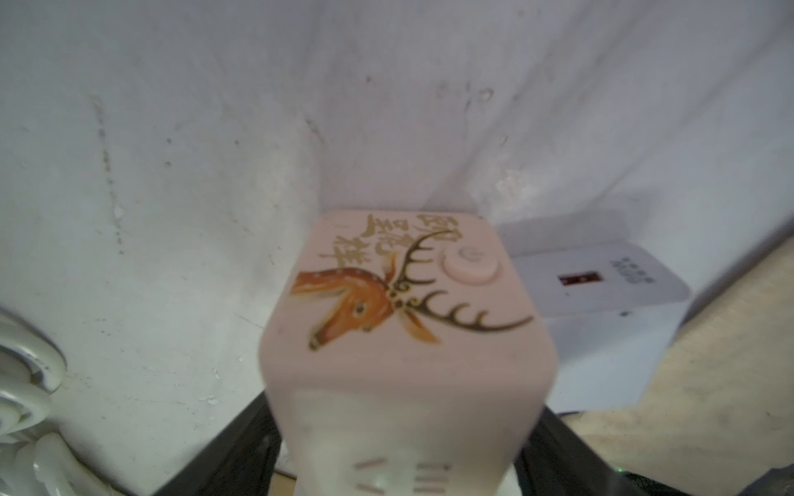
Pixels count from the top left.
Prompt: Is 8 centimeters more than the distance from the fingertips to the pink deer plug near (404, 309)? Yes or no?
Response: Yes

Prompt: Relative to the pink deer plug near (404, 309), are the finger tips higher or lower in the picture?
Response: Lower

